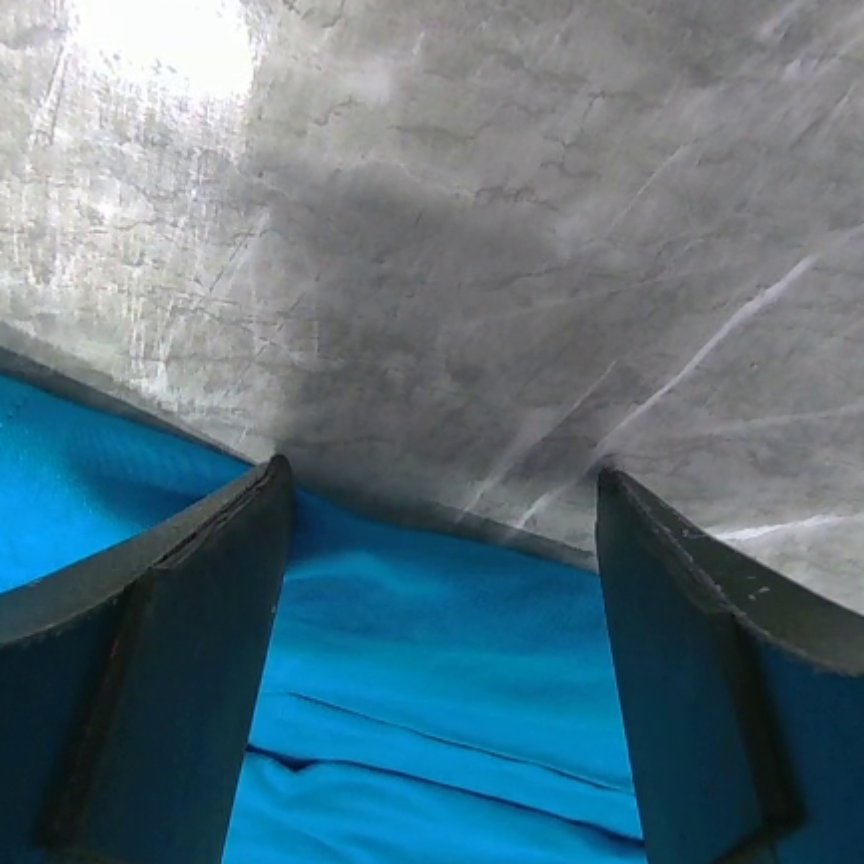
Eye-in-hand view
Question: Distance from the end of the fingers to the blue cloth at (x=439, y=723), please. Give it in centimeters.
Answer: 7.4

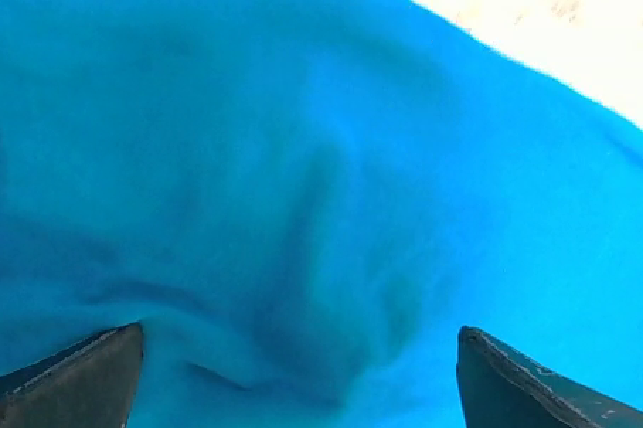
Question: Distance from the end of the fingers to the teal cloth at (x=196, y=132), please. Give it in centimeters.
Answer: 5.8

